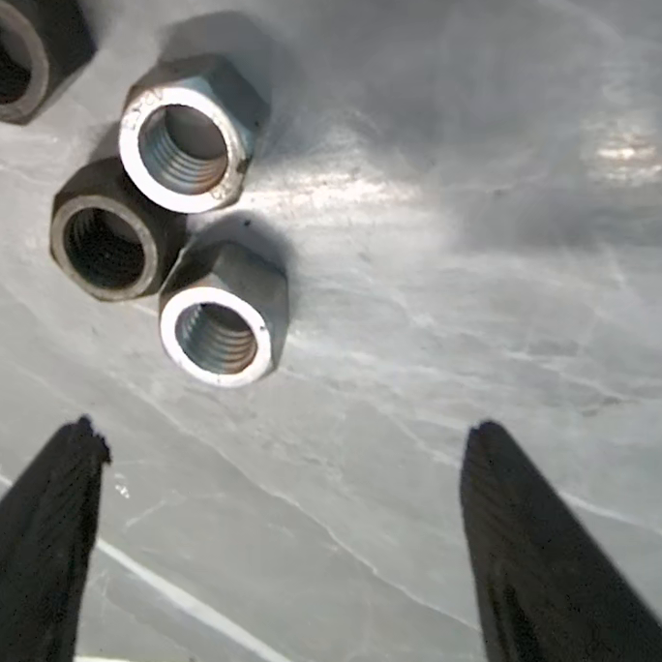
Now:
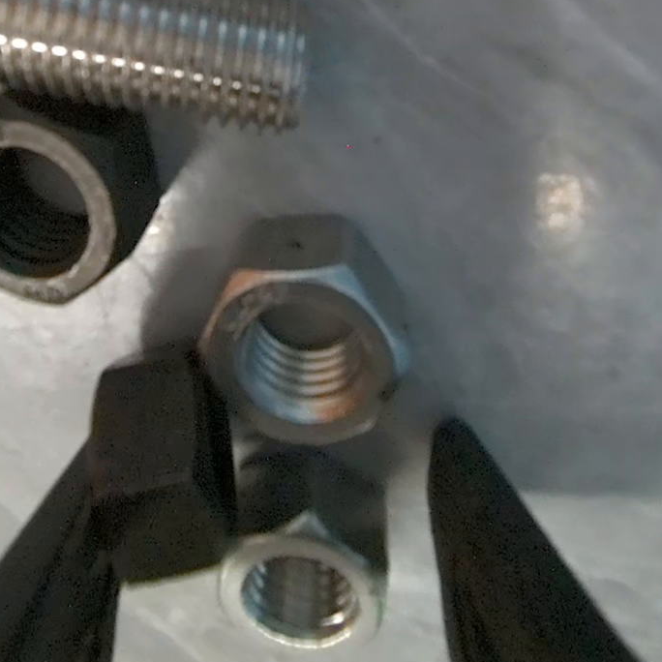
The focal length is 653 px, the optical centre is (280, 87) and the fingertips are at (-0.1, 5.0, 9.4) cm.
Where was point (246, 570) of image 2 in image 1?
[177, 314]
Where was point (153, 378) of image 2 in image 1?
[92, 175]
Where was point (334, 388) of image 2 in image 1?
[215, 178]
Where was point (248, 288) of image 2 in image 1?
[136, 95]
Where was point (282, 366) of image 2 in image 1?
[186, 170]
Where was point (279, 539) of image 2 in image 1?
[196, 290]
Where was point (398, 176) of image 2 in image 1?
[250, 18]
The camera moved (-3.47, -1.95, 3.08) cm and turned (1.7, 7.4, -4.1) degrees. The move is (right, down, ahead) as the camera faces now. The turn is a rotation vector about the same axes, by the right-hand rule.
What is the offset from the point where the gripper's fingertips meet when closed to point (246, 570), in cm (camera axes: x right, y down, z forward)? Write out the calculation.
Same point in image 1: (177, 314)
Lens distortion: small
Corrected for the turn = (177, 314) rotated by (-1.7, -7.4, 4.1) degrees = (69, 332)
Shift in y = 332 - 570 = -238 px
Pixels from centre = 332 - 87 = 245 px
Depth = (focal length * move down - pixels from centre * move ahead) / shift = (653 * (-1.95) - 245 * 3.08) / (-238) = (-1273.35 - 754.6) / (-238) = -2027.95 / (-238) = 8.5 cm
Right of the camera: about -0.4 cm
Down from the camera: about 5.9 cm
From the fingertips = (right, down, depth) - fingertips = (-0.4, 5.9, 8.5) - (-0.1, 5.0, 9.4) = (-0.3, 0.9, -0.9) cm
Is that point where the fingertips would close? yes
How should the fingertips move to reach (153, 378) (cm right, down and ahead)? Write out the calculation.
Same point in image 1: (92, 175)
Lens distortion: small
Corrected for the turn = (92, 175) rotated by (-1.7, -7.4, 4.1) degrees = (-11, 182)
Shift in y = 182 - 378 = -196 px
Pixels from centre = 182 - 87 = 95 px
Depth = (focal length * move down - pixels from centre * move ahead) / shift = (653 * (-1.95) - 95 * 3.08) / (-196) = (-1273.35 - 292.6) / (-196) = -1565.95 / (-196) = 8.0 cm
Right of the camera: about -1.5 cm
Down from the camera: about 3.3 cm
From the fingertips = (right, down, depth) - fingertips = (-1.5, 3.3, 8.0) - (-0.1, 5.0, 9.4) = (-1.4, -1.7, -1.4) cm
Is that point where the fingertips would close? no
